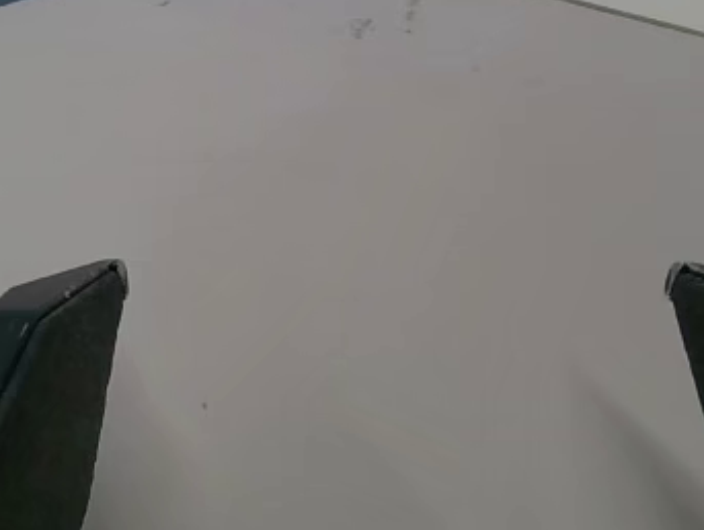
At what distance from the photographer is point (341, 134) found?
0.185 meters

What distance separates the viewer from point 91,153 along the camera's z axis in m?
0.166

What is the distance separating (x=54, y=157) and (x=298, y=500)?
9.3 cm

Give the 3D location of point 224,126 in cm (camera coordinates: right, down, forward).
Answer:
(-2.9, -3.1, 18.1)

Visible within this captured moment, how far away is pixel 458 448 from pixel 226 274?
50mm

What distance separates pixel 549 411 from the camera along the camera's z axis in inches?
4.90

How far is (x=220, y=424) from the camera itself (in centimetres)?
11.5

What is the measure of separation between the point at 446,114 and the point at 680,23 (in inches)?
4.82

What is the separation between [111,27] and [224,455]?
5.88 inches

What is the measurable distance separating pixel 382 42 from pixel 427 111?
0.044 metres

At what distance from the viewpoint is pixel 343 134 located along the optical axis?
7.31 inches

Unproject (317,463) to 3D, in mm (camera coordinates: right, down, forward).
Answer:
(-5, 27, 112)

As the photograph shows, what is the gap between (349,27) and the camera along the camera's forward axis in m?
0.239

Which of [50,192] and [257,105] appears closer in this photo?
[50,192]

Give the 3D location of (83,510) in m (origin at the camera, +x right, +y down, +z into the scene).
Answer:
(-0.030, 0.027, 0.089)

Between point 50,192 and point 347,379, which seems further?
point 50,192

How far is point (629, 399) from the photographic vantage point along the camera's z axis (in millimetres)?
128

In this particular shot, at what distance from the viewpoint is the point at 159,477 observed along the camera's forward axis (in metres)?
0.106

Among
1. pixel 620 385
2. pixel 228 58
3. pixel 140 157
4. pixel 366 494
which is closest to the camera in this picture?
pixel 366 494

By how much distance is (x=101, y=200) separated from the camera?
6.00 inches

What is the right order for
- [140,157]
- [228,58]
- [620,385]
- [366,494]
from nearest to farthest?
[366,494], [620,385], [140,157], [228,58]

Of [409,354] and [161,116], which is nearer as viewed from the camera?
[409,354]
